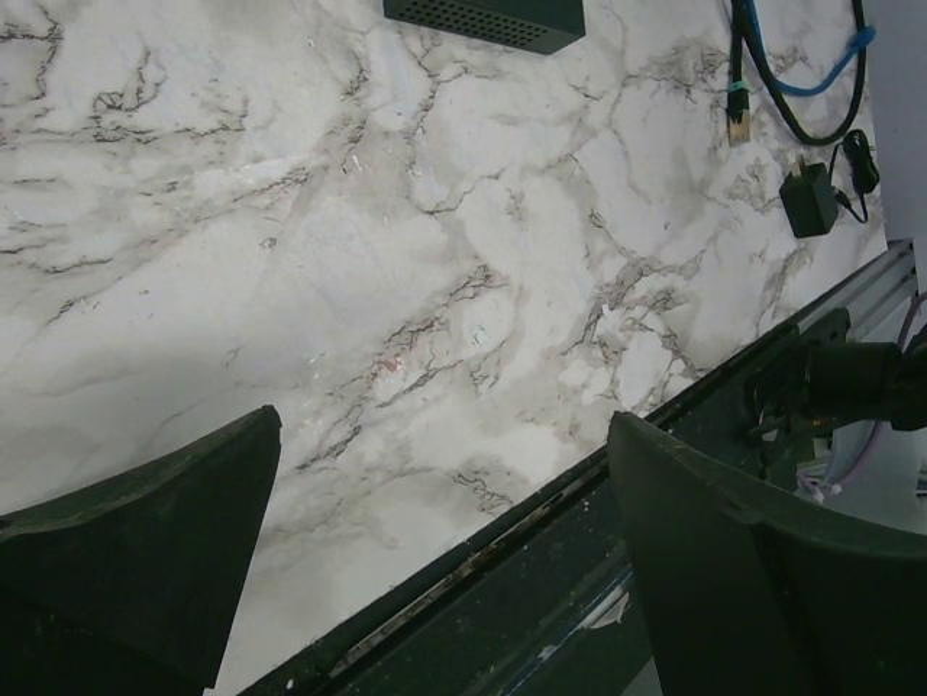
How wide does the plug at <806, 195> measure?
4.1 cm
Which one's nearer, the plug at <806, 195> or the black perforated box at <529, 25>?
the black perforated box
